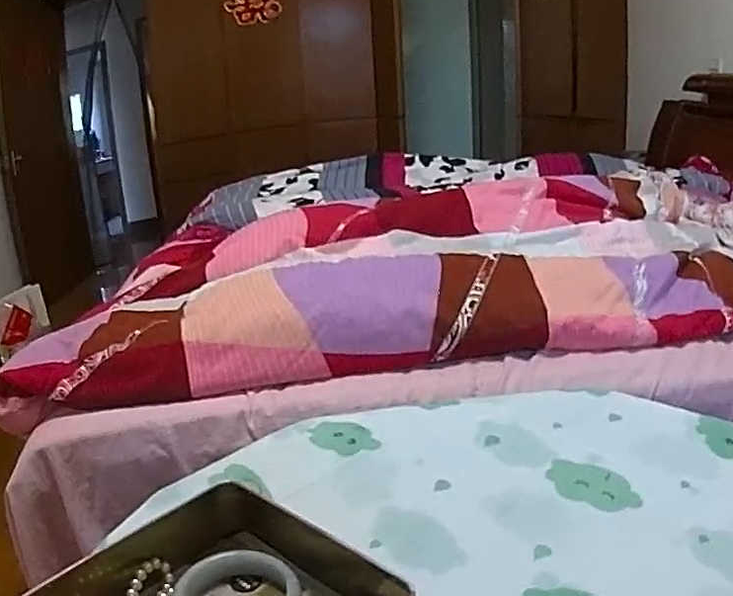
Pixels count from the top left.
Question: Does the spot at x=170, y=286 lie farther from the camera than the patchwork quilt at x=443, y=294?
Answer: yep

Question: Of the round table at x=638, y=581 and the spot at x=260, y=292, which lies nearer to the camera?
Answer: the round table at x=638, y=581

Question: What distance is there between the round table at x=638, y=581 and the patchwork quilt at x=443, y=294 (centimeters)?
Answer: About 67 cm.

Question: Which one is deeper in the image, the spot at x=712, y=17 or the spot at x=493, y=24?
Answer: The spot at x=493, y=24 is more distant.

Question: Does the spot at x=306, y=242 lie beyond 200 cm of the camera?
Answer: nope

